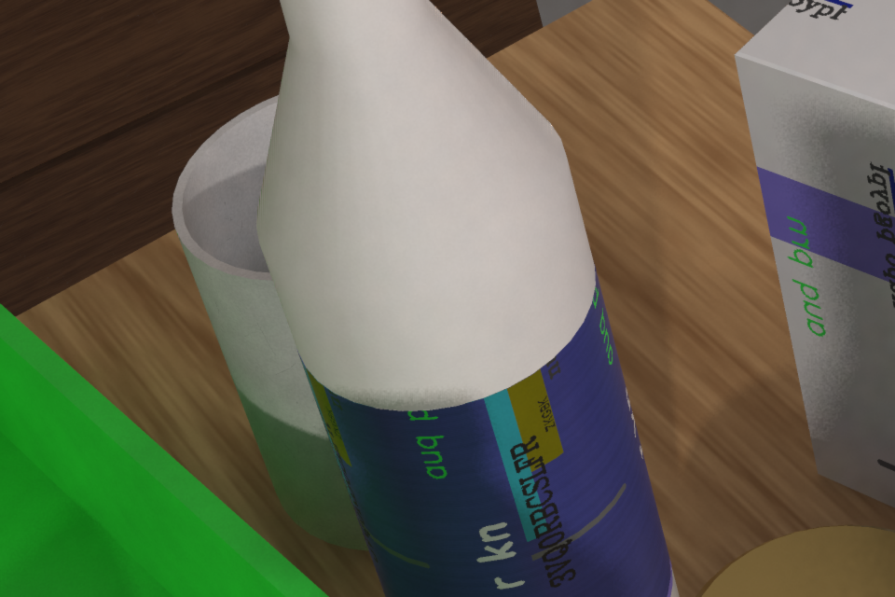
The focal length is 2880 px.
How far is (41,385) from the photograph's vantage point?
84.6cm

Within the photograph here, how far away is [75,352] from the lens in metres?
0.960

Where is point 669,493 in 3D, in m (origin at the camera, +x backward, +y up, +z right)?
(-0.851, -0.058, 0.066)

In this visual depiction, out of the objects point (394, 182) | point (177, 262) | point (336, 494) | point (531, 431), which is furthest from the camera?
point (177, 262)

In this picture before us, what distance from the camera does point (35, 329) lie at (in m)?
0.973

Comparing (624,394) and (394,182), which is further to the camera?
(624,394)

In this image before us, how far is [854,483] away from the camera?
83.3cm

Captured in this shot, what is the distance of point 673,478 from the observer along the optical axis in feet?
2.806

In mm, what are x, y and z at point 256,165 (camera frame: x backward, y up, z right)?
(-857, 40, -57)

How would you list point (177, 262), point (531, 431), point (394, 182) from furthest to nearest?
point (177, 262) > point (531, 431) > point (394, 182)

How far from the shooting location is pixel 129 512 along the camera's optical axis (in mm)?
847

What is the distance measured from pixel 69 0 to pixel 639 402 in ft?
2.787

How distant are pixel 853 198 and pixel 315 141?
16.5 cm

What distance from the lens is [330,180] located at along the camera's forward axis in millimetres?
651

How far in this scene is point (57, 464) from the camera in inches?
35.07

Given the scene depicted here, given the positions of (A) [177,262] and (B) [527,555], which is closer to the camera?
(B) [527,555]

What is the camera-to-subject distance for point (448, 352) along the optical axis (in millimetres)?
668

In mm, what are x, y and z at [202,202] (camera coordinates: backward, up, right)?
(-841, 28, -72)

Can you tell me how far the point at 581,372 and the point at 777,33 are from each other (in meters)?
0.111

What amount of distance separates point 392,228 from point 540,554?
109mm

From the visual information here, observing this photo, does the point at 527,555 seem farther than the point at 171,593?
No

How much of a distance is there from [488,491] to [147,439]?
0.473ft

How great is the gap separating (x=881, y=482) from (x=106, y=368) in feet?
0.888
